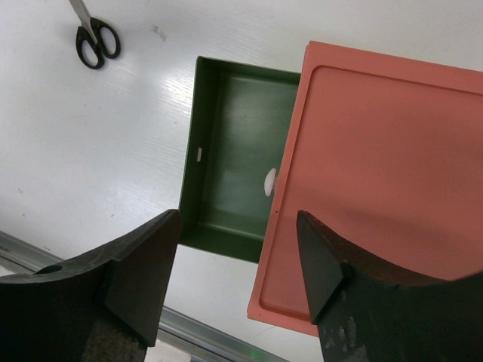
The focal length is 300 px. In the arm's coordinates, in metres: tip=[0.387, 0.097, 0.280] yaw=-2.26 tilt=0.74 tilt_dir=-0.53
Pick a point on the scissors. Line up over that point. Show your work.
Scissors: pixel (91, 26)
Spot straight below the gripper: (269, 172)
Offset right in the image ≈ -0.251 m
Offset up in the image ≈ 0.192 m
Image right, in the arm's axes = (cos(yaw), sin(yaw)) = (cos(-2.26), sin(-2.26)) = (-0.636, -0.772)
Image up, in the arm's axes = (-sin(yaw), cos(yaw)) = (0.772, -0.636)
Move = offset right · image right + offset up · image up = -0.251 · (-0.636, -0.772) + 0.192 · (0.772, -0.636) = (0.308, 0.072) m
Goal = tip + move = (0.387, 0.097) + (0.308, 0.072) = (0.695, 0.169) m
Distance to move = √(0.308² + 0.072²) = 0.316 m
Lined up already (within 0.02 m)? 0.316 ≥ 0.02, so no
